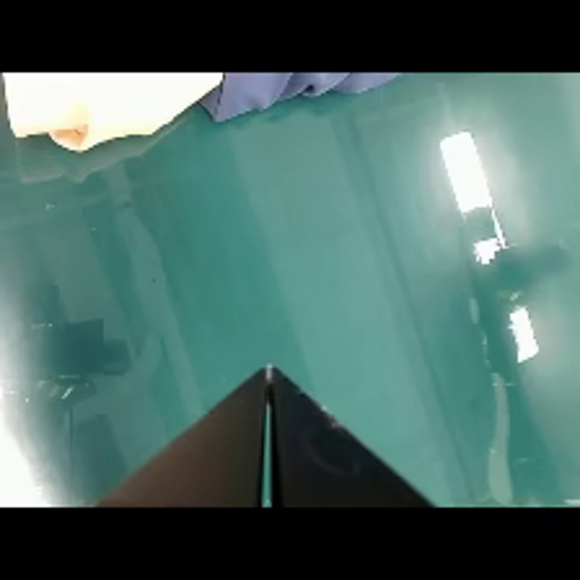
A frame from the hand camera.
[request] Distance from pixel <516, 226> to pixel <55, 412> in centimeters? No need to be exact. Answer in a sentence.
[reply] In the real scene, pixel <55, 412> and pixel <516, 226> are separated by 40 centimetres, point to point.
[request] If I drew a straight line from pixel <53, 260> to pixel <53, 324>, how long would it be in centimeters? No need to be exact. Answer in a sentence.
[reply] The direct distance between pixel <53, 260> and pixel <53, 324> works out to 4 centimetres.
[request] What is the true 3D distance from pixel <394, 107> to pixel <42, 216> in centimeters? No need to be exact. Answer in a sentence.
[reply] The actual distance between pixel <394, 107> and pixel <42, 216> is close to 29 centimetres.
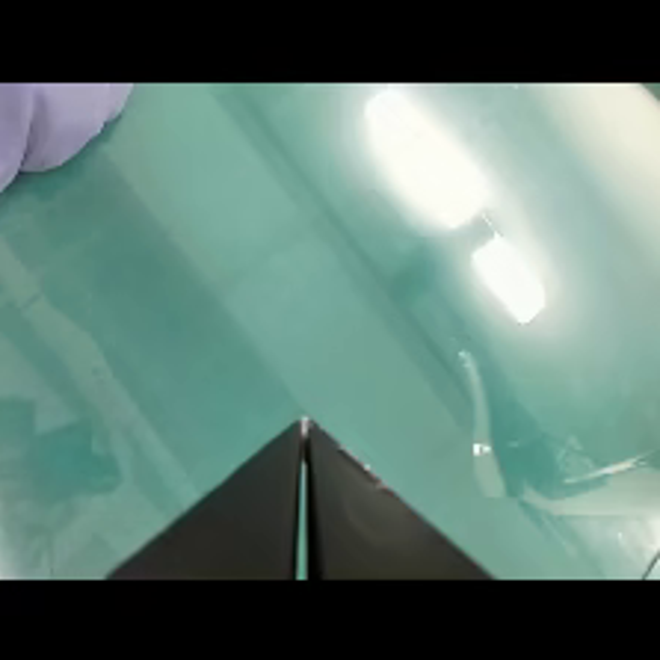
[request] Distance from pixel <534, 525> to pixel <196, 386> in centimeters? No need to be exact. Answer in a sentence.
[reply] In the real scene, pixel <196, 386> and pixel <534, 525> are separated by 27 centimetres, point to point.
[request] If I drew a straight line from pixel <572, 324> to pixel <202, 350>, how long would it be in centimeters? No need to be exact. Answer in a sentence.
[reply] The direct distance between pixel <572, 324> and pixel <202, 350> works out to 31 centimetres.
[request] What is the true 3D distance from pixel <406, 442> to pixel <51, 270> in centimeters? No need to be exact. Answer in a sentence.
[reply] The actual distance between pixel <406, 442> and pixel <51, 270> is close to 26 centimetres.
